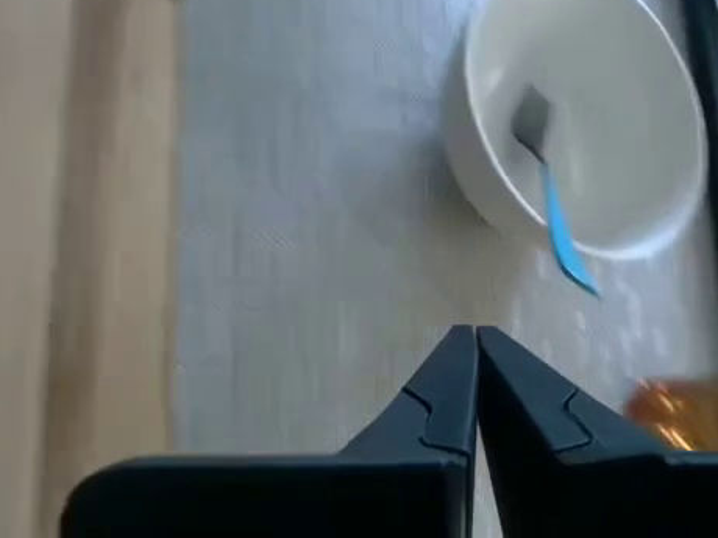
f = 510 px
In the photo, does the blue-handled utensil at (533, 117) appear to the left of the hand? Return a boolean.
False
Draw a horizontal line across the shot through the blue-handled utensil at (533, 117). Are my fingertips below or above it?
The fingertips appear below the blue-handled utensil at (533, 117) in the shot.
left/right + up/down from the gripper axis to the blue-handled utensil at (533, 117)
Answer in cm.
In the gripper's own frame, pointing the fingers straight at the blue-handled utensil at (533, 117) calls for a shift of 5.1 centimetres right and 2.8 centimetres up.
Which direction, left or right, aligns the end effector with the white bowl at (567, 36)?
Right, no doubt.
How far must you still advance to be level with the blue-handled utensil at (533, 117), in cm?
Close to 22.4 centimetres.
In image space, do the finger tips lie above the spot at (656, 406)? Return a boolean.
True.
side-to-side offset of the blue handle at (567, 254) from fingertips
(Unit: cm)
Roughly 4.5 centimetres right for the blue handle at (567, 254).
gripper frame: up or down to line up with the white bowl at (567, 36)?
In the tool frame, the vertical direction toward the white bowl at (567, 36) is up.
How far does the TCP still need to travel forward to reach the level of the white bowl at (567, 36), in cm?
21.6 centimetres ahead.
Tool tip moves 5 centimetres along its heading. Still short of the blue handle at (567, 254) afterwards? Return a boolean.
True
